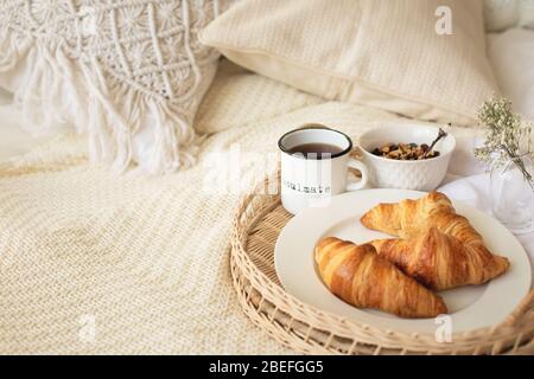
measured distance the bowl rim at (x=407, y=161) to the white ceramic bowl at (x=406, y=168): 12mm
the bowl rim at (x=407, y=161) depth estimate: 1150mm
3D distance between the white enamel mug with text at (x=316, y=168) and the dark coffee in mug at (x=315, y=148): 50mm
